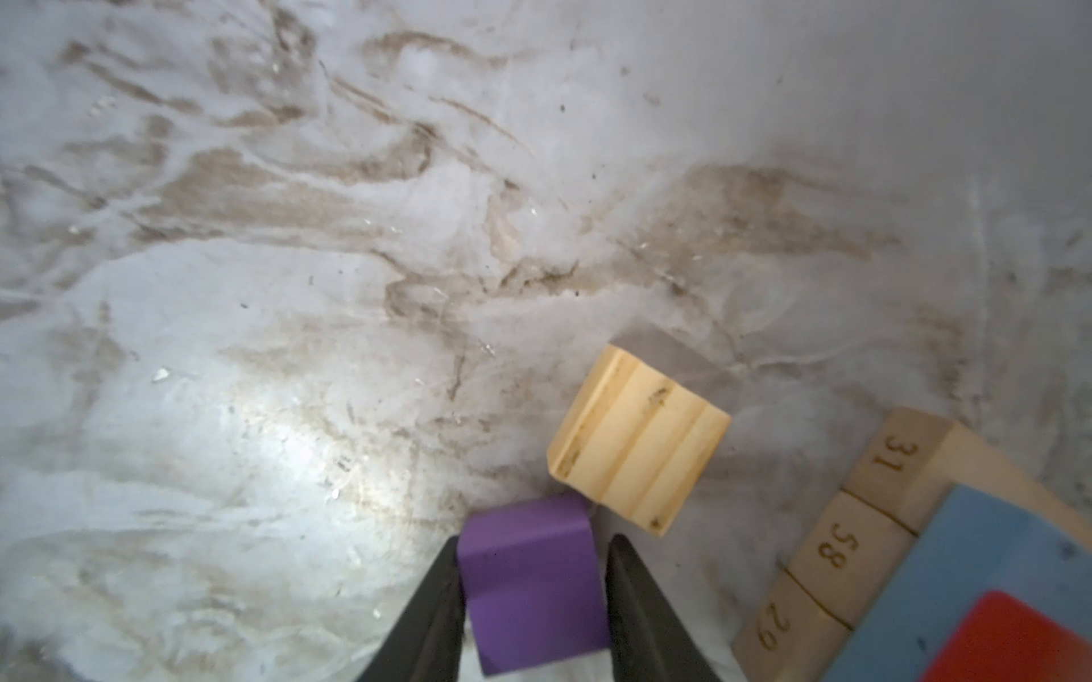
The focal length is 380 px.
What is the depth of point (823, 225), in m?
0.10
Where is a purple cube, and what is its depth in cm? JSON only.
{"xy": [529, 560], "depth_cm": 8.5}
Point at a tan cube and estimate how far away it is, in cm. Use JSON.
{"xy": [638, 434], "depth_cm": 8.3}
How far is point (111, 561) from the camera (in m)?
0.10
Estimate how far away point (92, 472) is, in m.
0.09
